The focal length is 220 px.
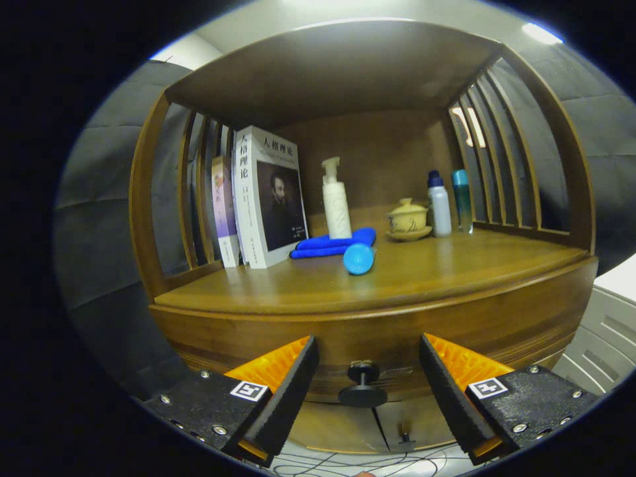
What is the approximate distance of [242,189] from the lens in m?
0.327

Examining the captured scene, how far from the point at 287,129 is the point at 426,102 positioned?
1.168 feet

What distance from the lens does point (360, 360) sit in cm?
14.5

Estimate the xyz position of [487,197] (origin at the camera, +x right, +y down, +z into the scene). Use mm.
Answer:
(321, -100, 321)

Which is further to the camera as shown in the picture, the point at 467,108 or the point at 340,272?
the point at 467,108

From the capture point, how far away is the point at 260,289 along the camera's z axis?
224 millimetres

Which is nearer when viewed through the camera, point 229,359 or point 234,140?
point 229,359

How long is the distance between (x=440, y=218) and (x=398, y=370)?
0.301 m

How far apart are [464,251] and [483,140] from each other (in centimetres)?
26.6

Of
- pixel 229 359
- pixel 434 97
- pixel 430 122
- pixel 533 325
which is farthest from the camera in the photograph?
pixel 430 122

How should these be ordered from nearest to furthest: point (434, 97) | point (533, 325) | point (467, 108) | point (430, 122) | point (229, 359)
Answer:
point (533, 325) < point (229, 359) < point (467, 108) < point (434, 97) < point (430, 122)

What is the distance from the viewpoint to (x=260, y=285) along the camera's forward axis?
9.48 inches

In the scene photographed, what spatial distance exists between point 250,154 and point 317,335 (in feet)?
1.007

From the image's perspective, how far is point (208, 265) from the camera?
1.162 ft

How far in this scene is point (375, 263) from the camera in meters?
0.251

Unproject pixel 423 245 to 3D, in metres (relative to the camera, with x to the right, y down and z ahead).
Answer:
(0.160, 0.012, 0.306)

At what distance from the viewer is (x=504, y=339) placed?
4.58 inches

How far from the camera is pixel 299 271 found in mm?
277

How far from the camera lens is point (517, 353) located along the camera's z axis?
11.1 cm

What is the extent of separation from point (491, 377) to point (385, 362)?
0.099 meters

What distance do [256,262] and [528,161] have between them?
0.446 metres

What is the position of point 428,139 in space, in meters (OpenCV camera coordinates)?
(0.252, -0.284, 0.427)

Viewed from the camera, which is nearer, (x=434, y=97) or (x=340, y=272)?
(x=340, y=272)
